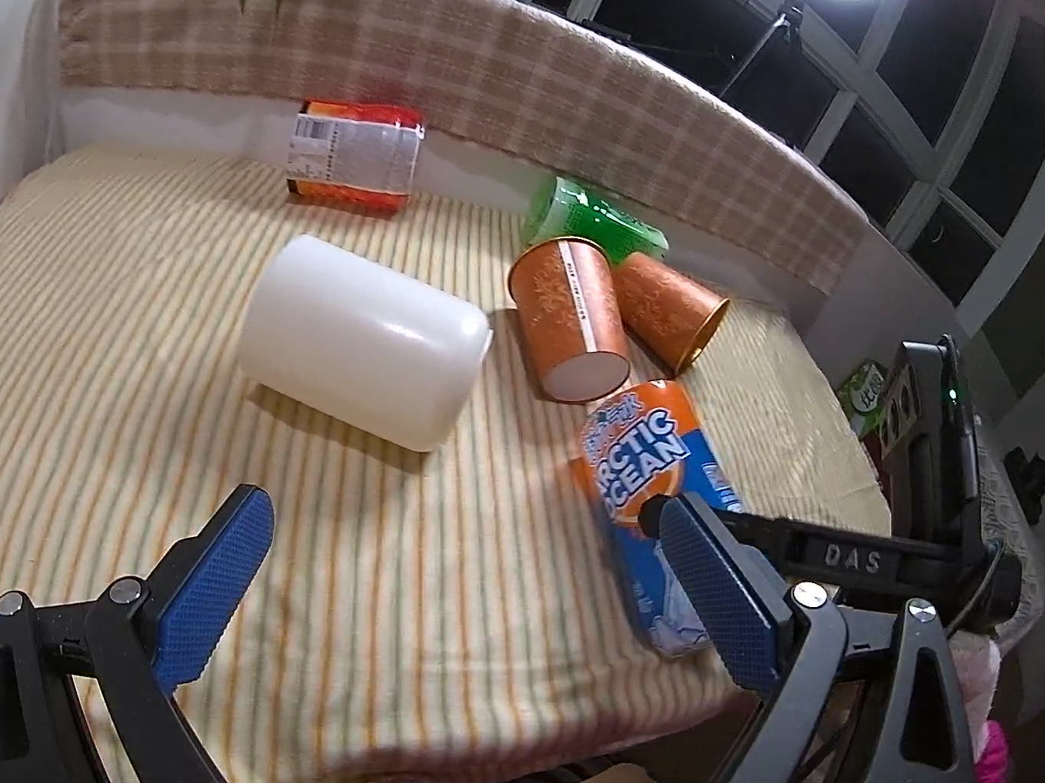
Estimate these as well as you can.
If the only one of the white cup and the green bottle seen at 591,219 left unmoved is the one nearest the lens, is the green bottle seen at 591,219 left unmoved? no
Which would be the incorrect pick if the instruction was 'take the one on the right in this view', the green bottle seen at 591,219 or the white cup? the white cup
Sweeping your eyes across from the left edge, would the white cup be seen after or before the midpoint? before
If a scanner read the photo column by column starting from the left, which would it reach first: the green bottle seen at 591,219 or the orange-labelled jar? the orange-labelled jar
